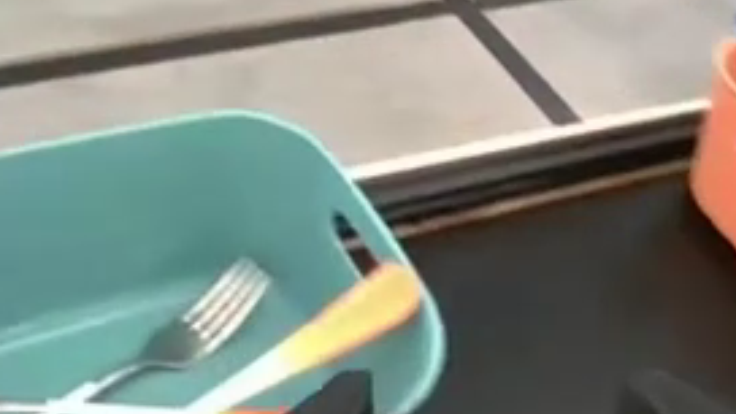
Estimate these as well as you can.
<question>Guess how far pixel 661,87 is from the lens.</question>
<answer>206.9 cm</answer>
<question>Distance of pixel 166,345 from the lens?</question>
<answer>35.0 cm</answer>
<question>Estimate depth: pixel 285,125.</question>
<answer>34.0 cm</answer>
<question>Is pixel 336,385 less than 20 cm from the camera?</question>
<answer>yes</answer>
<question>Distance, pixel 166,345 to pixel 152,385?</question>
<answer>1.9 cm</answer>
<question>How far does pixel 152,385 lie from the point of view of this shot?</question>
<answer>33.8 cm</answer>
